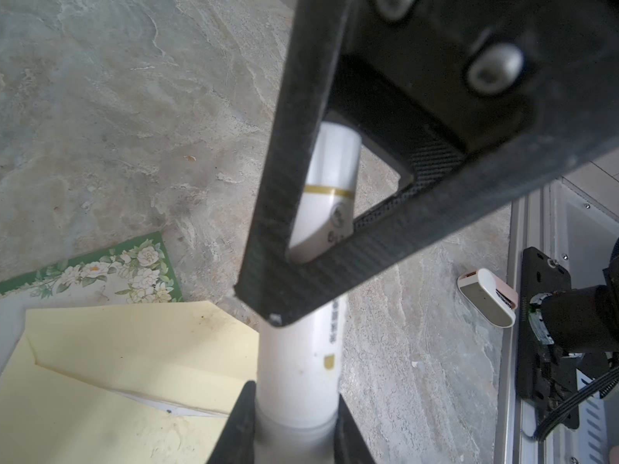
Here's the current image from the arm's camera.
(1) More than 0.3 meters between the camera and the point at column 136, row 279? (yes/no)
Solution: no
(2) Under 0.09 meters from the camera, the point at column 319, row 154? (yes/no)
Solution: yes
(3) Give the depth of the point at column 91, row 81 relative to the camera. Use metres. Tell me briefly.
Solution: Estimated at 0.263 meters.
